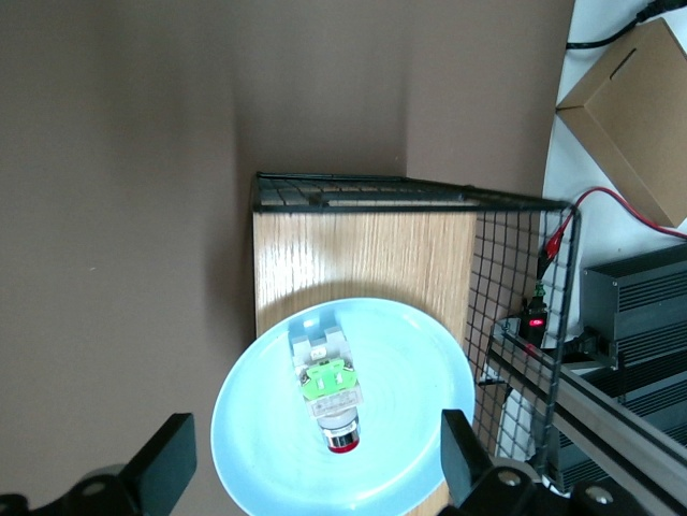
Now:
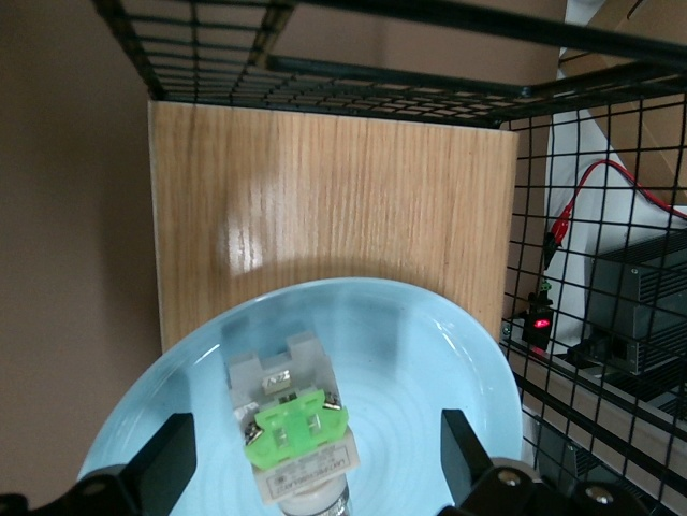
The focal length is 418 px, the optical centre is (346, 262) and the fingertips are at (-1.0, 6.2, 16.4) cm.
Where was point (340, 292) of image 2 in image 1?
[357, 305]
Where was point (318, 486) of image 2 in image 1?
[340, 412]
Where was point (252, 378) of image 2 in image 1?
[305, 351]
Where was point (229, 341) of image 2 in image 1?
[293, 330]
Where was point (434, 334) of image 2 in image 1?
[417, 331]
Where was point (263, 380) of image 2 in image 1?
[311, 352]
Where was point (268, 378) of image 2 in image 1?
[314, 352]
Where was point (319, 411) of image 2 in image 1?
[340, 371]
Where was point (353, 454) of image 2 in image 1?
[360, 396]
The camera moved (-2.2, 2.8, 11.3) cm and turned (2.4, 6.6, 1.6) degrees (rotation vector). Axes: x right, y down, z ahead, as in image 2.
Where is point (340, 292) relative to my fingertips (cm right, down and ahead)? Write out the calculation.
In image 1: (357, 305)
Lens distortion: small
With the camera's turn undone = (357, 305) rotated by (-2.4, -6.6, -1.6) degrees = (310, 323)
Parallax in y = 323 - 292 = 31 px
Pixels from centre = 323 - 262 = 61 px
Depth = (focal length * move down - pixels from centre * move ahead) / parallax = (418 * 2.8 - 61 * 11.3) / 31 = (1170.4 - 689.3) / 31 = 481.1 / 31 = 15.5 cm
Right of the camera = (x - centre x) * depth / focal length = (340 - 346) * 15.5 / 418 = -0.2 cm
Down from the camera = (y - centre y) * depth / focal length = (292 - 262) * 15.5 / 418 = 1.1 cm
From the fingertips = (right, down, depth) - fingertips = (-0.2, 1.1, 15.5) - (-1.0, 6.2, 16.4) = (0.8, -5.1, -0.9) cm
Would closing now pinch that exact spot? no
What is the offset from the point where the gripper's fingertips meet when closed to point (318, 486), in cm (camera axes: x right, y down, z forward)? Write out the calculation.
In image 1: (340, 412)
Lens distortion: small
With the camera's turn undone = (340, 412) rotated by (-2.4, -6.6, -1.6) degrees = (296, 434)
Parallax in y = 434 - 486 = -52 px
Pixels from centre = 434 - 262 = 172 px
Depth = (focal length * move down - pixels from centre * move ahead) / parallax = (418 * 2.8 - 172 * 11.3) / (-52) = (1170.4 - 1943.6) / (-52) = -773.2 / (-52) = 14.9 cm
Right of the camera = (x - centre x) * depth / focal length = (318 - 346) * 14.9 / 418 = -1.0 cm
Down from the camera = (y - centre y) * depth / focal length = (486 - 262) * 14.9 / 418 = 8.0 cm
From the fingertips = (right, down, depth) - fingertips = (-1.0, 8.0, 14.9) - (-1.0, 6.2, 16.4) = (0.0, 1.8, -1.5) cm
Would closing now pinch that exact spot? maybe
